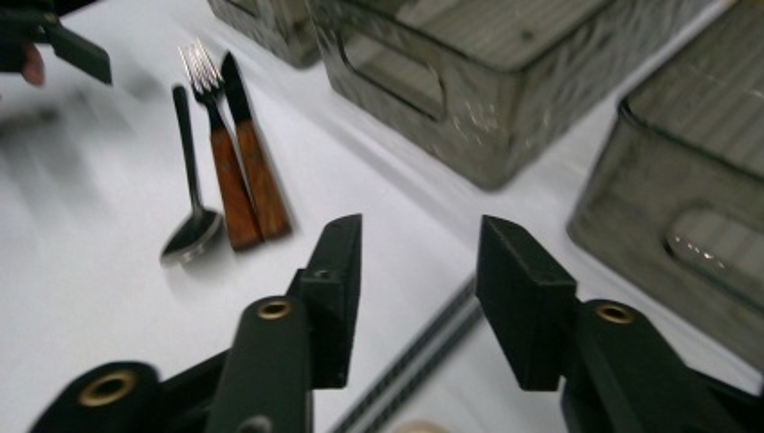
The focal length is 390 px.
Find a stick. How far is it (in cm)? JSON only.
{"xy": [424, 352], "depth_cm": 16.7}
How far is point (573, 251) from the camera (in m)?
0.18
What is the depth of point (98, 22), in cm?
40.2
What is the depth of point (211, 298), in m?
0.20
